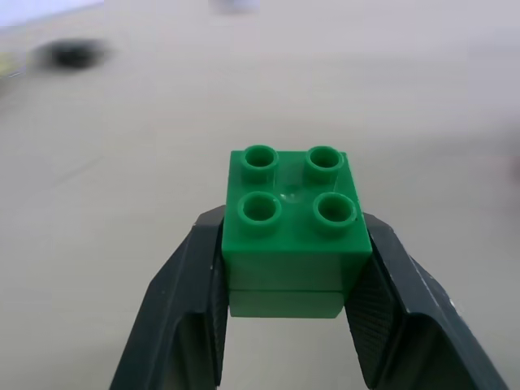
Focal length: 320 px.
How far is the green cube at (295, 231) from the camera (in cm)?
7.2
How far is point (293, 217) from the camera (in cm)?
7.3
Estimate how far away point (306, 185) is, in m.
0.08
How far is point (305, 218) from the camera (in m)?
0.07
